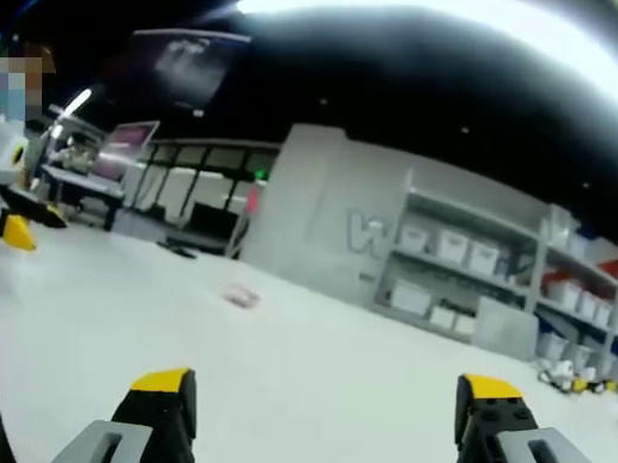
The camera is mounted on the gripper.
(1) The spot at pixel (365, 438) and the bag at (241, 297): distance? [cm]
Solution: ~37.7 cm.
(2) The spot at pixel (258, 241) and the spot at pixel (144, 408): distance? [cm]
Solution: ~309.8 cm.
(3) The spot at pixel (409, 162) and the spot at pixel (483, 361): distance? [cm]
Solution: ~277.8 cm.
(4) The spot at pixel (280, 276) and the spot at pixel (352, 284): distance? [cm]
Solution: ~84.0 cm.
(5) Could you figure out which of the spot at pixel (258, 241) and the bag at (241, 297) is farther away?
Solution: The spot at pixel (258, 241).
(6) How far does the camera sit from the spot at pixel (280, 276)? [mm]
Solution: ~2934 mm.
